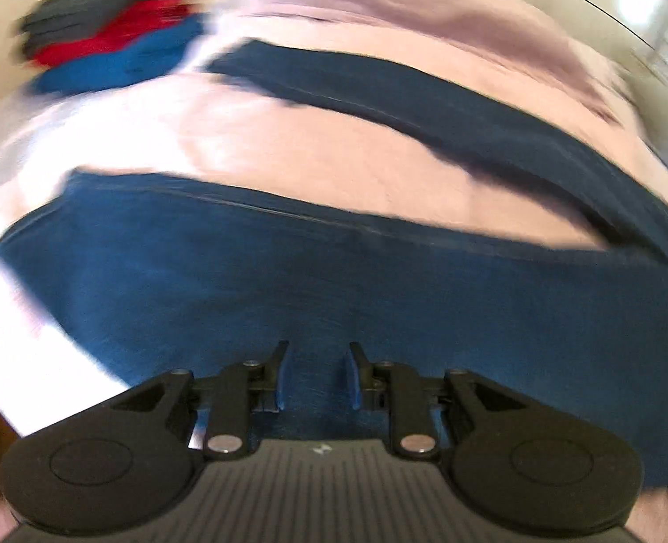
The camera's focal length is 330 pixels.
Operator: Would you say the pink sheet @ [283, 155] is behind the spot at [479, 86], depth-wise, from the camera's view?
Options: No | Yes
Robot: No
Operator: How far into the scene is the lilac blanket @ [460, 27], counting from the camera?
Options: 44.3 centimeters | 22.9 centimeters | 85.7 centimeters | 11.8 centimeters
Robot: 44.3 centimeters
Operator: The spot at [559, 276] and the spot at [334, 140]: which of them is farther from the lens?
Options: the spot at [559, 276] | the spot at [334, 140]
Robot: the spot at [334, 140]
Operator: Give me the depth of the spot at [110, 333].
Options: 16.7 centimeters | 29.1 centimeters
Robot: 16.7 centimeters
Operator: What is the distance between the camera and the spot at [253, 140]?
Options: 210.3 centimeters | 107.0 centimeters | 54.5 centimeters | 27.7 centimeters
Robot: 27.7 centimeters
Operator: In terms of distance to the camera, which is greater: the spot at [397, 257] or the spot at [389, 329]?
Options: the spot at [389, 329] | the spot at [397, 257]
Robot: the spot at [397, 257]
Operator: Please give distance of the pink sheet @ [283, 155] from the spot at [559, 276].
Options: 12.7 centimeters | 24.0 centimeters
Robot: 24.0 centimeters
